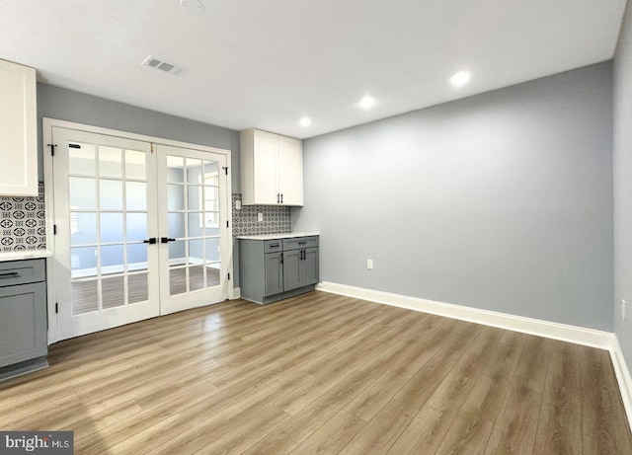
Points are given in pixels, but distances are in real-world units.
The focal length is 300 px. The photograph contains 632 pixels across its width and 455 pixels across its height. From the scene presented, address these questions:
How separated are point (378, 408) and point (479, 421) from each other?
58 centimetres

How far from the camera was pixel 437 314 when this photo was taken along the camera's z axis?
3.63m

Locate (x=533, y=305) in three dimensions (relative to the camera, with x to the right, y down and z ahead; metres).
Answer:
(2.21, 0.79, 3.01)

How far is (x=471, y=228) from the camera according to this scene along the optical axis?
3.40 m

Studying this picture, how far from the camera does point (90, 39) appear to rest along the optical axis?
2.19 metres

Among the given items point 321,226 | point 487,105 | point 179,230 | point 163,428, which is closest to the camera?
point 163,428

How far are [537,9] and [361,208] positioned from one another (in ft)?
9.21

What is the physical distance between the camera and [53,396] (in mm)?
2041

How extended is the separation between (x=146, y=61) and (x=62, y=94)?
1.24m

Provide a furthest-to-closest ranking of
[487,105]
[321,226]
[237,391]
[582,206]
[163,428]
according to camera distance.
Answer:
[321,226] → [487,105] → [582,206] → [237,391] → [163,428]

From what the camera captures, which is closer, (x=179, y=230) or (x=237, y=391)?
(x=237, y=391)

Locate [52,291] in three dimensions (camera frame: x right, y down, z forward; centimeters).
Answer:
(-259, 63, 293)

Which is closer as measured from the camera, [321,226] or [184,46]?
[184,46]

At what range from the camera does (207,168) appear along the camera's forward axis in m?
4.20

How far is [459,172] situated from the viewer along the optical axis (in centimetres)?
347

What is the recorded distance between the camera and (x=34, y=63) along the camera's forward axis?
2.50m

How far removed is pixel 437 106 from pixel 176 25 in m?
2.90

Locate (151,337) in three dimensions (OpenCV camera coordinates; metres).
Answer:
(-1.69, 1.13, 3.05)

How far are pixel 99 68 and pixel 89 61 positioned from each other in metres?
0.12

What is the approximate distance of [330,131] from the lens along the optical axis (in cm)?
471

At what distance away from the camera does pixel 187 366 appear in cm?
243

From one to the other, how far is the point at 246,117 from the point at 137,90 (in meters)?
1.29

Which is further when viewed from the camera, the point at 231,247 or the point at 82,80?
the point at 231,247
